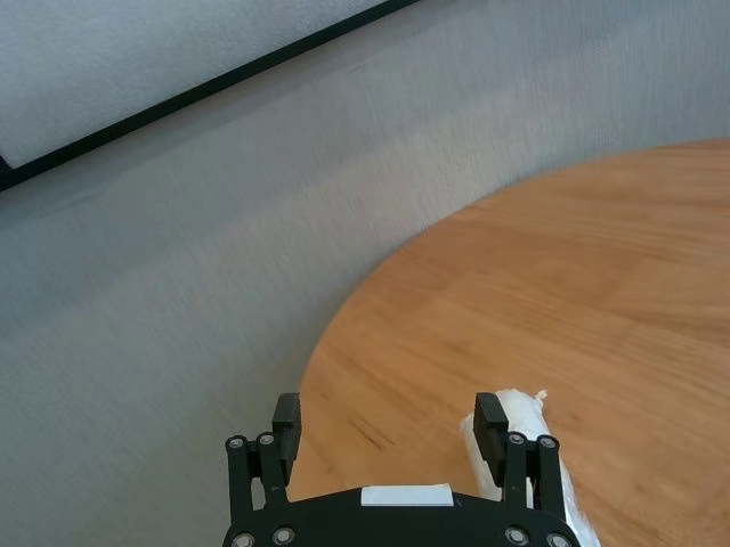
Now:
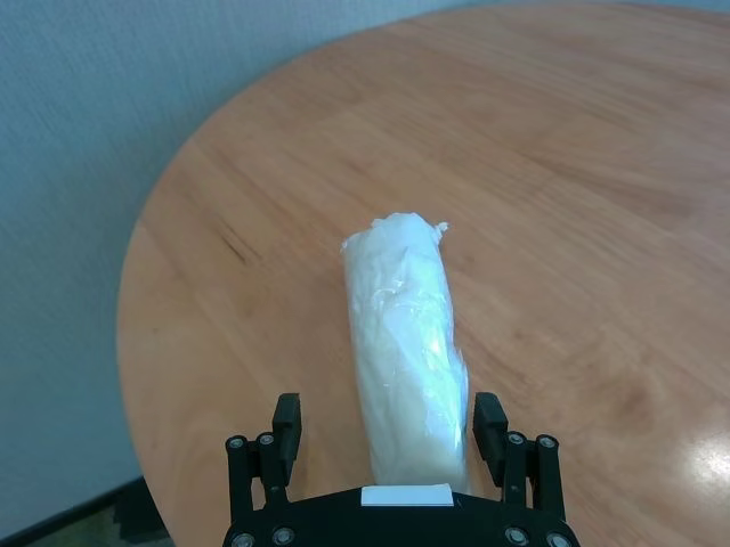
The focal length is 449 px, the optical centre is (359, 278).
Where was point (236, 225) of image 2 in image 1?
[368, 416]
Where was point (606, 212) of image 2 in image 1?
[694, 350]
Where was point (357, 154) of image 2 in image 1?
[454, 335]
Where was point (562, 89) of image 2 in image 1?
[620, 239]
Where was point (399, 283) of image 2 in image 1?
hidden
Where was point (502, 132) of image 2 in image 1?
[575, 291]
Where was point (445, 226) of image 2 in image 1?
[545, 393]
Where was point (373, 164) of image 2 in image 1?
[469, 342]
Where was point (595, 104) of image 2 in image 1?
[654, 247]
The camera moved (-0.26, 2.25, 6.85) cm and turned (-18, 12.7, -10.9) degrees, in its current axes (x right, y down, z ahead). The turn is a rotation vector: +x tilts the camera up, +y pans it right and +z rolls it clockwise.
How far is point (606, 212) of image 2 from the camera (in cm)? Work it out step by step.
Same point in image 1: (694, 350)
Lens distortion: small
Without the rotation = (694, 350) rotated by (18, -12.7, 10.9) degrees = (551, 253)
Parallax in x = 551 − 606 = -55 px
Pixels from centre = 551 − 359 = 192 px
Depth = (focal length × move right − pixels from centre × move ahead) / parallax = (449 × (-0.26) − 192 × 6.85) / (-55) = (-116.74 − 1315.2) / (-55) = -1431.94 / (-55) = 26.0 cm
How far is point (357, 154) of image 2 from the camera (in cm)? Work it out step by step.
Same point in image 1: (454, 335)
Lens distortion: small
Without the rotation = (454, 335) rotated by (18, -12.7, 10.9) degrees = (354, 201)
Parallax in y = 201 − 154 = 47 px
Pixels from centre = 201 − 278 = -77 px
Depth = (focal length × move down − pixels from centre × move ahead) / parallax = (449 × 2.25 − (-77) × 6.85) / 47 = (1010.25 − (-527.45)) / 47 = 1537.7 / 47 = 32.7 cm
